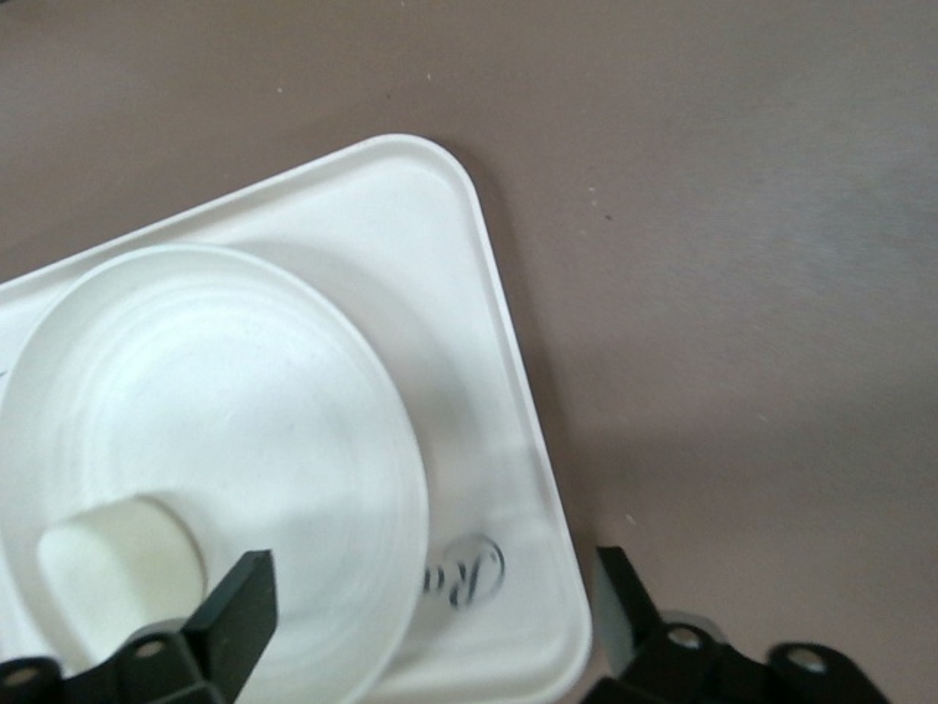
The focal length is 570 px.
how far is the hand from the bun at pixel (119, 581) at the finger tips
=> 6.7 in
